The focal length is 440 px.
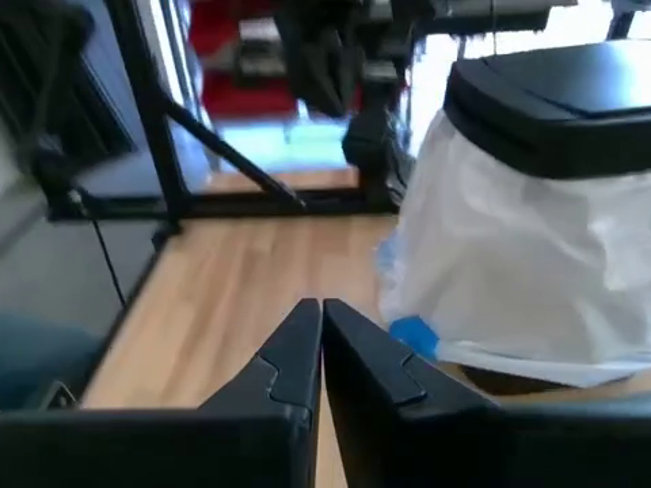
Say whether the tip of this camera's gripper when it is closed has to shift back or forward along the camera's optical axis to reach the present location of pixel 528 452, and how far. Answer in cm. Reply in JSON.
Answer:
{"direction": "back", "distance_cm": 7.4}

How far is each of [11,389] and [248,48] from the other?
637mm

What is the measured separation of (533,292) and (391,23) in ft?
0.95

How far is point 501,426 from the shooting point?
0.121ft

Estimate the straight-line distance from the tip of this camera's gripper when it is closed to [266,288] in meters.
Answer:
0.55

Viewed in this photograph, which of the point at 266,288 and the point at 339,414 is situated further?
the point at 266,288

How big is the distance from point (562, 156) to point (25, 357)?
773 millimetres

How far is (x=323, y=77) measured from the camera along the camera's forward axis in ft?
1.38

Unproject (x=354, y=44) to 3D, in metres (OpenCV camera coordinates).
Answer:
(0.028, -0.202, 0.446)

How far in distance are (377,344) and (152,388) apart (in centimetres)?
50.9

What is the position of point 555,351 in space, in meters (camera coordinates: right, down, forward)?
(0.191, 0.090, 0.384)

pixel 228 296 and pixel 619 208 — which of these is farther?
pixel 228 296

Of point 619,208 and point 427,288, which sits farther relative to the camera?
point 427,288

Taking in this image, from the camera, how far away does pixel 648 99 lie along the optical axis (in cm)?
31.4

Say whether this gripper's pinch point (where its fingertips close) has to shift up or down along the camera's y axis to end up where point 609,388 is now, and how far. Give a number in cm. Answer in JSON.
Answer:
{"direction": "down", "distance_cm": 13.3}

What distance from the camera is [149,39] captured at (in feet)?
2.08

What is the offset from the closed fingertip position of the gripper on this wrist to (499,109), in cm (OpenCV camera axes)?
(12.7, -11.8, 22.4)

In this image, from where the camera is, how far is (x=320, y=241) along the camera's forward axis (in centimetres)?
73.7

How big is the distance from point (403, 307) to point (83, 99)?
2.85 m

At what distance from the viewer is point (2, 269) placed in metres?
1.97

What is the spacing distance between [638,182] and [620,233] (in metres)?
0.04

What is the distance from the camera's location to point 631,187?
0.32 meters

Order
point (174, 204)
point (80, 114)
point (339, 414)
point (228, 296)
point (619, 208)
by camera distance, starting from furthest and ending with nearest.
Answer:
point (80, 114)
point (174, 204)
point (228, 296)
point (619, 208)
point (339, 414)

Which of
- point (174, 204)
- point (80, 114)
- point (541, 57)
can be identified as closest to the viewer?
point (541, 57)

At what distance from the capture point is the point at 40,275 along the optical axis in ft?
6.19

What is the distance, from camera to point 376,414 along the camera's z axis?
66mm

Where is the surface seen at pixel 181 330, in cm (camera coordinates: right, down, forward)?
(-20.0, 11.9, 58.8)
